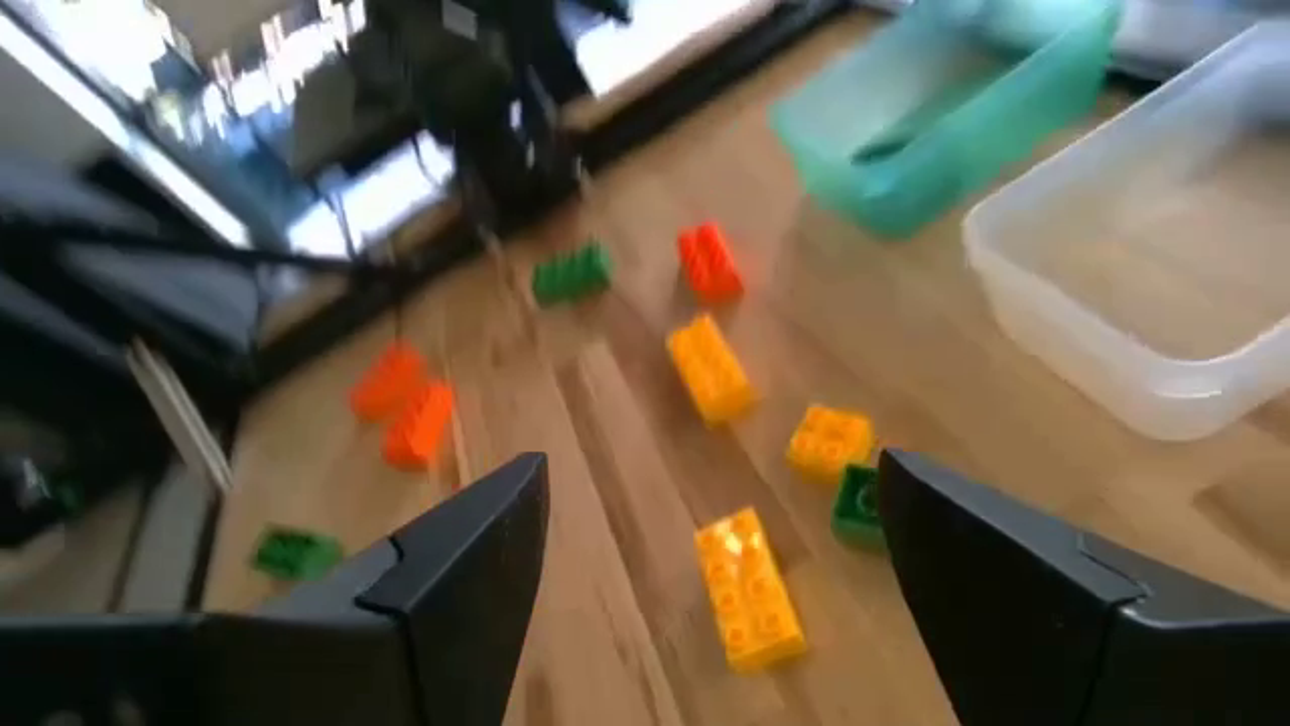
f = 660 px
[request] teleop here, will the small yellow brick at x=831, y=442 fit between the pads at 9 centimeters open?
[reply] Yep.
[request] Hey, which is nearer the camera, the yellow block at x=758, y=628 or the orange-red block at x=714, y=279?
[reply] yellow block
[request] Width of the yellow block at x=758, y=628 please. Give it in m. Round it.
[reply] 0.03
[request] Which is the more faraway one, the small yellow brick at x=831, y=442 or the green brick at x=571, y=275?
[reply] green brick
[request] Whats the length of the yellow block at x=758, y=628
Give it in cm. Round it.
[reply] 7
